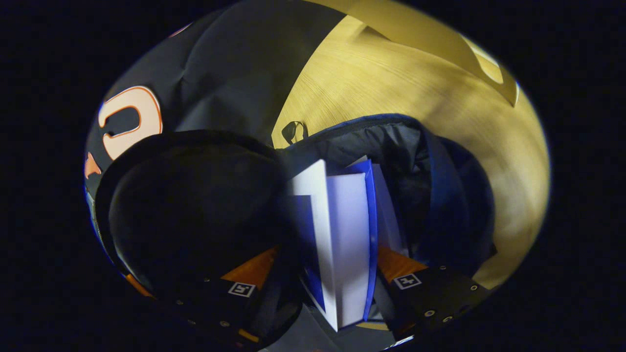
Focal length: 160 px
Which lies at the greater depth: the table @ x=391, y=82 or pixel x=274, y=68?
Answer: pixel x=274, y=68
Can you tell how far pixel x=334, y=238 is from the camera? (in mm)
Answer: about 75 millimeters
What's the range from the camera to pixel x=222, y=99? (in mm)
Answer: about 322 millimeters
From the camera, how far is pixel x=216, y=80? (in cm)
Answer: about 27.4 centimeters
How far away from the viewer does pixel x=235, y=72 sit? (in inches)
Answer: about 11.5 inches
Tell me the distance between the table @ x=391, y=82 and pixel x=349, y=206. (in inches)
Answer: about 8.6 inches
